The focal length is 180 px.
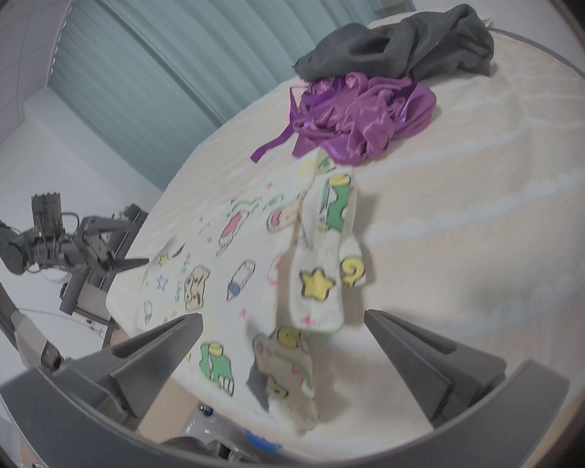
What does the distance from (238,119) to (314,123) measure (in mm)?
938

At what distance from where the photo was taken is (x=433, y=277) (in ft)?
0.332

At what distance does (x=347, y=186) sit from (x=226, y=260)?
11.6 centimetres

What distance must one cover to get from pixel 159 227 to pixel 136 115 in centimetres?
181.4

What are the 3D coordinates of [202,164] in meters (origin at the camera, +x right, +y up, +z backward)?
(-0.403, 0.310, -0.705)

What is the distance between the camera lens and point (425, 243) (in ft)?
0.376

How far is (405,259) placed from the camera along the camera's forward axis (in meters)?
0.118

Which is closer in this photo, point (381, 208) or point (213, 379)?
point (213, 379)

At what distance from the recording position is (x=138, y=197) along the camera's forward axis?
1.891 metres

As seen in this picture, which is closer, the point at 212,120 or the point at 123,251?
the point at 212,120

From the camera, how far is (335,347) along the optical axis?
112mm

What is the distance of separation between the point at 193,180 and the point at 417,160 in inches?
28.38

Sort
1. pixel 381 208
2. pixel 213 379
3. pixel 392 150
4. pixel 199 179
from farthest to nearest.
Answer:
pixel 199 179, pixel 392 150, pixel 381 208, pixel 213 379

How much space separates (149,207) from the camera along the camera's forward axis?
6.679 feet

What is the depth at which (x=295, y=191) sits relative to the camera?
5.40 inches

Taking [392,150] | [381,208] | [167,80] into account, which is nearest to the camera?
[381,208]

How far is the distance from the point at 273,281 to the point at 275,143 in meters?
0.316

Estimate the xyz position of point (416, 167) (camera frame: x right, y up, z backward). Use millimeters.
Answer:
(122, 63, -148)

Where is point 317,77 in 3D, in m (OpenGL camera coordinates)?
(0.052, 0.286, -0.258)

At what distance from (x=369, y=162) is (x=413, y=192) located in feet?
0.221

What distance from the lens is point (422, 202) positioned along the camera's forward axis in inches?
5.12

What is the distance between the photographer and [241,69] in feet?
3.377

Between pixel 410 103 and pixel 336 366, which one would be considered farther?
pixel 410 103
